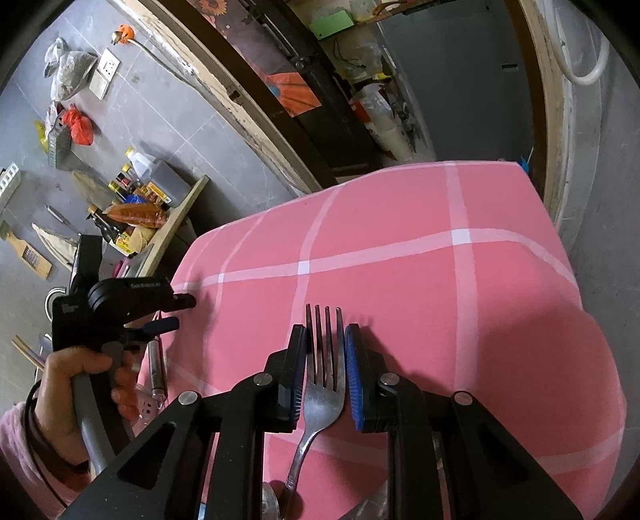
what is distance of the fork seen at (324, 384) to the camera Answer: 113 mm.
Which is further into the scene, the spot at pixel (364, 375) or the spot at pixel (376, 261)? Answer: The spot at pixel (376, 261).
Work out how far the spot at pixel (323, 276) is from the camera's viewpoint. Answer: 150 mm.
